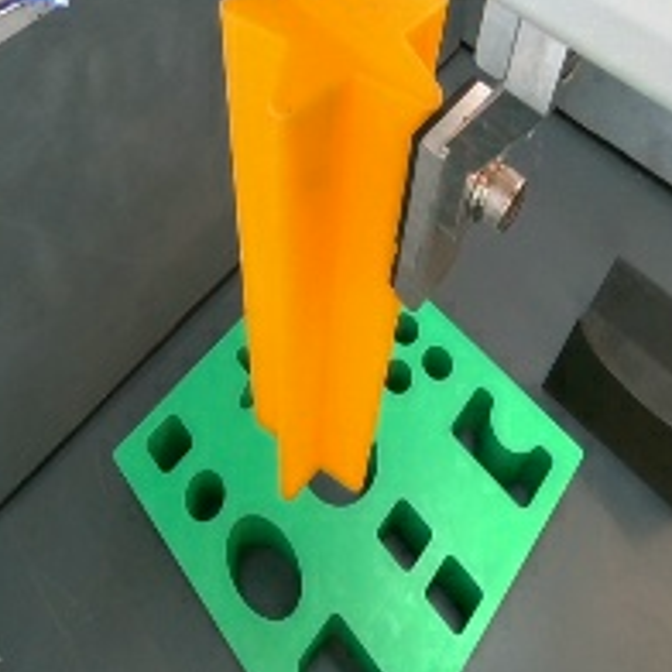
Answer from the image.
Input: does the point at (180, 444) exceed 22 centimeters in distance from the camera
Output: yes
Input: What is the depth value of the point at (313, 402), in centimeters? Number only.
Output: 18.6
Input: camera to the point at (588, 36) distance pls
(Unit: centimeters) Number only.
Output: 7.0
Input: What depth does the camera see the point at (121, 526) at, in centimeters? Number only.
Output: 39.3
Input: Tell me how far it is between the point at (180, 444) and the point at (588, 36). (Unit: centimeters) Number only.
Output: 37.4
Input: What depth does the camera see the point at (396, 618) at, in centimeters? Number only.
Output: 32.6
